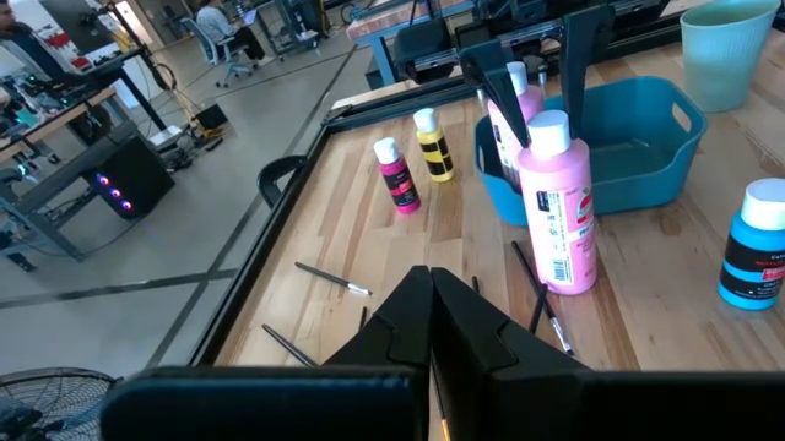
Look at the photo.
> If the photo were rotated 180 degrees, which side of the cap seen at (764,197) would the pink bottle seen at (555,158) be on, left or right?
right
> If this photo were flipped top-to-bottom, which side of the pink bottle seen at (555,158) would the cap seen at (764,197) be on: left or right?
right
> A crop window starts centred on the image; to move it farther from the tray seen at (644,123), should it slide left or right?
left
